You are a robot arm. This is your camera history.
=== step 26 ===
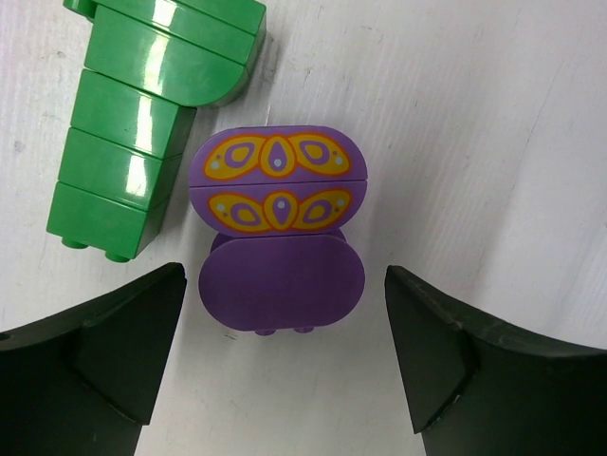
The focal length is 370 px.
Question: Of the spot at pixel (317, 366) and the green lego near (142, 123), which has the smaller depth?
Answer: The closer one is the green lego near (142, 123).

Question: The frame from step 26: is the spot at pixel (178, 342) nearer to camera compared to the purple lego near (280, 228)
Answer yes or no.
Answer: no

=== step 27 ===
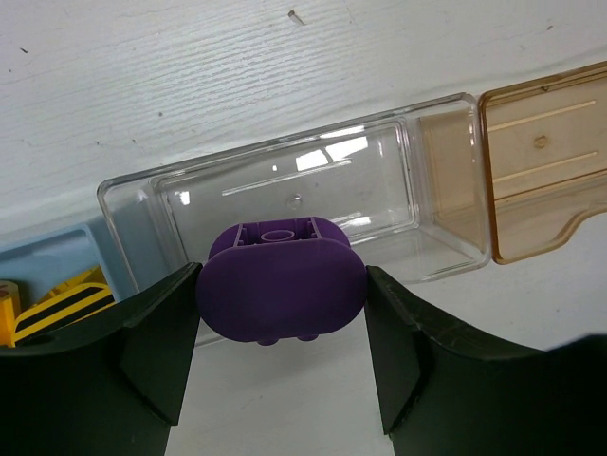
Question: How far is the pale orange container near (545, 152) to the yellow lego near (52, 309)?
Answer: About 11.7 inches apart.

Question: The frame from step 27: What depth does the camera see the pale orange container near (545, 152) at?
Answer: The camera is 9.3 inches from the pale orange container near (545, 152).

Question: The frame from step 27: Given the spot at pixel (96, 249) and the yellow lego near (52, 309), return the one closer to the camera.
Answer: The spot at pixel (96, 249) is closest.

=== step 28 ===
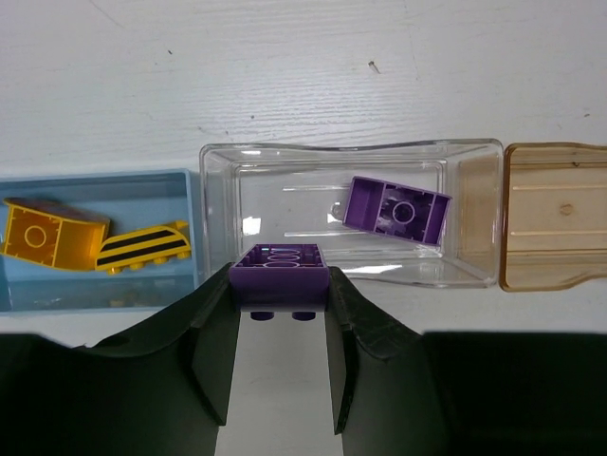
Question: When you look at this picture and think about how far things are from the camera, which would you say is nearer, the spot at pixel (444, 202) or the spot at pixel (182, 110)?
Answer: It's the spot at pixel (444, 202).

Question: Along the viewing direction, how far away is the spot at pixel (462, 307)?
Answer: 10.6 inches or so.

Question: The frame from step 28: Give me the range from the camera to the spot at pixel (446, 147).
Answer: The spot at pixel (446, 147) sits about 9.9 inches away.

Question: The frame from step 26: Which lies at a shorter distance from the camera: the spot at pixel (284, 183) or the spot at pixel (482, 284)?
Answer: The spot at pixel (284, 183).

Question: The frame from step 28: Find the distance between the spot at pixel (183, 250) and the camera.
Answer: About 9.0 inches from the camera.

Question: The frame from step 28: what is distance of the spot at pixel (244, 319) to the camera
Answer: The spot at pixel (244, 319) sits about 10.7 inches away.

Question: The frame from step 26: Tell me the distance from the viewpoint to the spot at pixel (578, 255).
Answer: Estimated at 7.2 inches.

